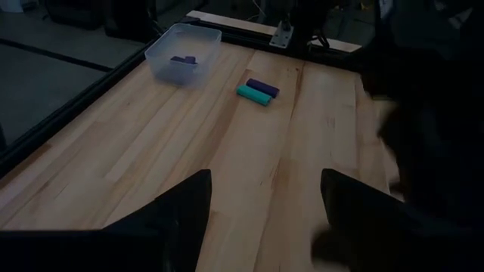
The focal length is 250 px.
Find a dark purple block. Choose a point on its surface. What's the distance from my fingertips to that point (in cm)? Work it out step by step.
Where the fingertips would meet: pixel (266, 180), depth ~ 11.0 cm
Dark purple block: pixel (262, 88), depth ~ 55.1 cm
Forward = object depth - fingertip depth = 55.1 - 11.0 = 44.1 cm
Right of the fingertips ~ 3.3 cm
Down from the fingertips ~ -13.2 cm
Straight-line distance = sqrt(forward**2 + right**2 + down**2) = sqrt(44.1**2 + 3.3**2 + (-13.2)**2) = 46.2 cm
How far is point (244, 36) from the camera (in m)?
0.725
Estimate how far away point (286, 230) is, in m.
0.344
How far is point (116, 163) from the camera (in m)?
0.393
